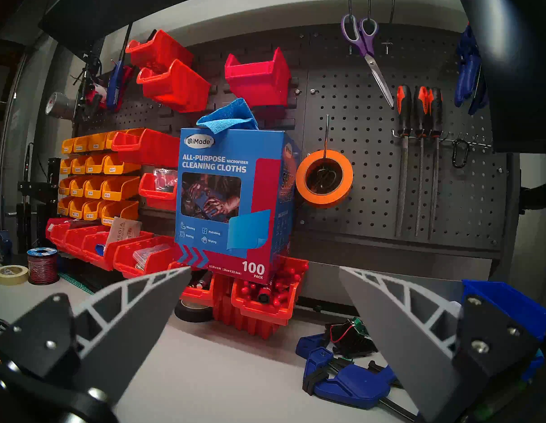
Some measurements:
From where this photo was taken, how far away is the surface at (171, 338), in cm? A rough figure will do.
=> 39 cm.
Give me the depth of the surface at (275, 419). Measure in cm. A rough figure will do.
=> It's roughly 25 cm from the lens.
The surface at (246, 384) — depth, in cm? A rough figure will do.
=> I'd estimate 31 cm.
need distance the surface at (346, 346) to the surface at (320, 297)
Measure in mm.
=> About 111 mm, straight-line.
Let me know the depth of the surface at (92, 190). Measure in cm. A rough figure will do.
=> The surface at (92, 190) sits about 61 cm away.
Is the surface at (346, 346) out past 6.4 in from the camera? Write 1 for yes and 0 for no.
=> 1
